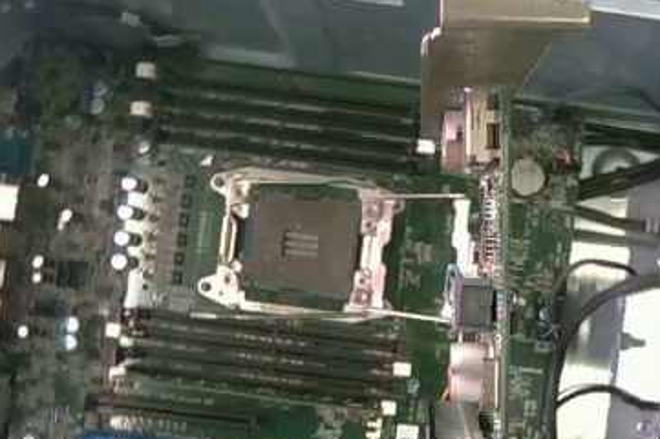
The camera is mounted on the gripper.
- would the CPU socket be more than 2 inches across
Yes or no?
- yes
